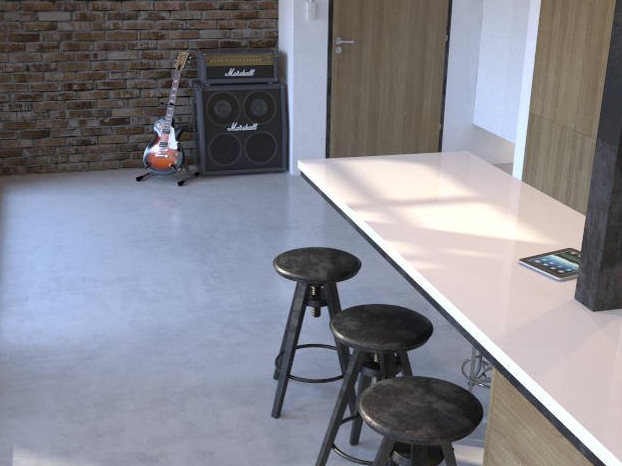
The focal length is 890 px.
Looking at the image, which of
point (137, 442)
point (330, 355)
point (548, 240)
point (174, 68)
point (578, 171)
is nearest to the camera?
point (548, 240)

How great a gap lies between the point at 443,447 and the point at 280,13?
5182 mm

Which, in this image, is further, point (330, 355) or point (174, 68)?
point (174, 68)

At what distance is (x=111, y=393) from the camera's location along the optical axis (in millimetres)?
3780

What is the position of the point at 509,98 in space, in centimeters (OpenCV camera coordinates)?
(151, -102, 681)

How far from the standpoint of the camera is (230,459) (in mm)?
3314

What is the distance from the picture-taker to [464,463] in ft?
10.8

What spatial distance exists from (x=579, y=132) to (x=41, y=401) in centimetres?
317

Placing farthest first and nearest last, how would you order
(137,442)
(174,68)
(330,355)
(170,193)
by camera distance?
(174,68) → (170,193) → (330,355) → (137,442)

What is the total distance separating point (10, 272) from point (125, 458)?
7.00ft

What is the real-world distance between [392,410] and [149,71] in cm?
513

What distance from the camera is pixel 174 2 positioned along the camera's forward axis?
6.93 metres

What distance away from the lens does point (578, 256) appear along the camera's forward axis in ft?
9.23

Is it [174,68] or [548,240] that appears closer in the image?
[548,240]

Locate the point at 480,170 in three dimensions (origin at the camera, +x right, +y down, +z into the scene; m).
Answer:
(0.73, -0.27, 3.85)

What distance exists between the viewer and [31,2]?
6654 millimetres

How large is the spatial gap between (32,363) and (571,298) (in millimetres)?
2548

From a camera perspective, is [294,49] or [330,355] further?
[294,49]

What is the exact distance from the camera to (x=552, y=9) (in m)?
5.14

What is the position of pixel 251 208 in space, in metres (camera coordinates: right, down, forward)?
(-0.42, -0.17, 6.30)

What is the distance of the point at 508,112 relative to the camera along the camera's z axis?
6.84 meters

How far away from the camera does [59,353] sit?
413 cm

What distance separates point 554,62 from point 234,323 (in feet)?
7.85
